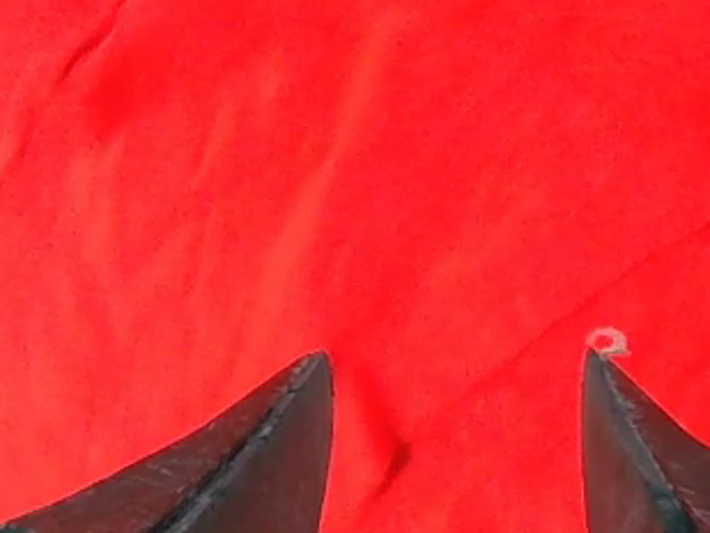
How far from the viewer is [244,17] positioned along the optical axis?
267 millimetres

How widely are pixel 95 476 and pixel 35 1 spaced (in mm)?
158

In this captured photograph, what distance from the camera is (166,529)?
0.272ft

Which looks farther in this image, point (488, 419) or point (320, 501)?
point (488, 419)

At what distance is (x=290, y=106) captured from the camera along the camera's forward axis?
10.54 inches

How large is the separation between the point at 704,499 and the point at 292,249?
202mm

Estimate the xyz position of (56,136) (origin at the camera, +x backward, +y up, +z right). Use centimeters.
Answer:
(-30.6, 4.2, -9.5)

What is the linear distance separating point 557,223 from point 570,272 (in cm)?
1.4

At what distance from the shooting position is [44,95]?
12.01 inches

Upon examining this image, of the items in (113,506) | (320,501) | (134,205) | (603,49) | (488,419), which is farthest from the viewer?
(134,205)

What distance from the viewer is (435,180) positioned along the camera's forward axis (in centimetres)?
25.2

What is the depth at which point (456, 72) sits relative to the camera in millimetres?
241

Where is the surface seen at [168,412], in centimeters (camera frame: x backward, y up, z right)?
(-30.7, -4.8, -6.0)

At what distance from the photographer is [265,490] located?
10.9 cm

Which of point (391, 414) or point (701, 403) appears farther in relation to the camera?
point (391, 414)

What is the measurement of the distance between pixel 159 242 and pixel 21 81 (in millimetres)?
70

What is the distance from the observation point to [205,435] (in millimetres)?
112

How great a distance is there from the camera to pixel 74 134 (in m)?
0.303

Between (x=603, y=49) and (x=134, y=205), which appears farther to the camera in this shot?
(x=134, y=205)

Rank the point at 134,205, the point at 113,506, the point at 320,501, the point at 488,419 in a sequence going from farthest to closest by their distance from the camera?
the point at 134,205, the point at 488,419, the point at 320,501, the point at 113,506

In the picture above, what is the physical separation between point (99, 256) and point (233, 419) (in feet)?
0.662

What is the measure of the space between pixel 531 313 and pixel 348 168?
0.220 ft

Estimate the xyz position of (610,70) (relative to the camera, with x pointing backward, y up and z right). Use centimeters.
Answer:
(-22.3, 5.0, 6.5)
